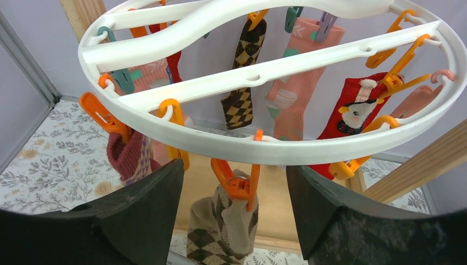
The sideways direction that takes the gripper away from the pink sock located at 287,97 is left.
Vertical direction in the photo, the orange clip located at 242,193 to the argyle sock located at 237,105: up.
Judged by distance to the camera, the orange clip located at 242,193 versus the pink sock located at 287,97 is closer.
Camera depth of the orange clip located at 242,193 relative to the argyle sock located at 237,105: closer.
Toward the pink sock located at 287,97, the orange clip located at 242,193 must move in the image in this vertical direction: up.
